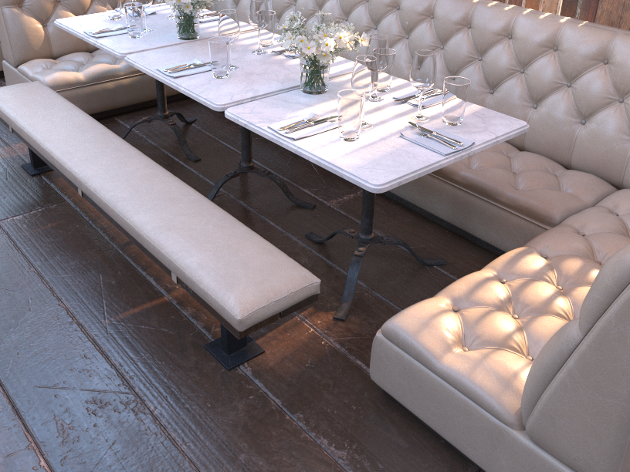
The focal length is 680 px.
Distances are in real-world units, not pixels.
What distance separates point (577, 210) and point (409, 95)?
2.61 feet

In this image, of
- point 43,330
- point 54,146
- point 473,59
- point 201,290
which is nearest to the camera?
point 201,290

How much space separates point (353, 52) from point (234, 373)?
2.22 m

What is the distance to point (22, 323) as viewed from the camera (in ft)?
8.06

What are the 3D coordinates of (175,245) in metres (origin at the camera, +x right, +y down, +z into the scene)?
(-0.45, 0.03, 2.19)

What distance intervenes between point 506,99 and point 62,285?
211cm

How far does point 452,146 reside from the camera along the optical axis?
7.24ft

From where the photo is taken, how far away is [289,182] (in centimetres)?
346

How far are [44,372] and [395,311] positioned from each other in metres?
1.24

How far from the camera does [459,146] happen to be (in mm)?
2227

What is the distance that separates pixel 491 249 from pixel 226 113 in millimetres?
1271

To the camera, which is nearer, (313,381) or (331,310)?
(313,381)

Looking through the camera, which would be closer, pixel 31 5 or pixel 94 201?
pixel 94 201

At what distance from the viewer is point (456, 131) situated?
92.5 inches

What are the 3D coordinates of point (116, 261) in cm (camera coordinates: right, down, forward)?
(-82, 10, 281)

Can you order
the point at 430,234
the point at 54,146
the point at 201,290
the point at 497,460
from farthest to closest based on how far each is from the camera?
1. the point at 430,234
2. the point at 54,146
3. the point at 201,290
4. the point at 497,460

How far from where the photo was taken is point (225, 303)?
6.46 ft

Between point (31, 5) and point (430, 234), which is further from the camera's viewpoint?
point (31, 5)

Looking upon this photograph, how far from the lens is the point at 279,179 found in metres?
3.24

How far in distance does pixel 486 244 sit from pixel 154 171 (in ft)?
4.65

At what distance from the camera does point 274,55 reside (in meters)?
3.06

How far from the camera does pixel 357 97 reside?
224 cm

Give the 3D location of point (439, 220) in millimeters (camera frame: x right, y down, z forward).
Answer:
(563, -73, 3105)
